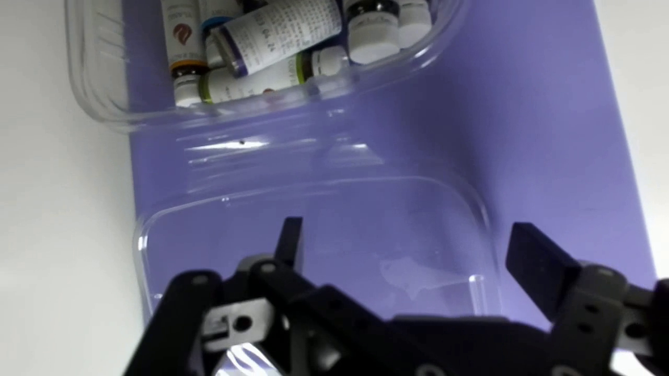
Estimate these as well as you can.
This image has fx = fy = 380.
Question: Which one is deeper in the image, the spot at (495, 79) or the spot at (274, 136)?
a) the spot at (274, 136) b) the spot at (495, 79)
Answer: a)

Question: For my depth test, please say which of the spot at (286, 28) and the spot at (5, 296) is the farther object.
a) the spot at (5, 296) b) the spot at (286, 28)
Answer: a)

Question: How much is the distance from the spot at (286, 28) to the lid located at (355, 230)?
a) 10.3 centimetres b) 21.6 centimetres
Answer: a)

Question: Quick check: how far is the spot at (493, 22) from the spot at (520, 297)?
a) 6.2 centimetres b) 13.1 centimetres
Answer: b)

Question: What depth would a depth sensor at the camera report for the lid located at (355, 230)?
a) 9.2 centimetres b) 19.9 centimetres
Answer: b)

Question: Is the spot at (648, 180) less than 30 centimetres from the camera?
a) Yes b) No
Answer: a)

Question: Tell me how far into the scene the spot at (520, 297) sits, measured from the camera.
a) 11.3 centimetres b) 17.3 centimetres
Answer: b)

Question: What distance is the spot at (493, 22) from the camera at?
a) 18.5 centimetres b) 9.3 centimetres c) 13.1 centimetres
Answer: a)

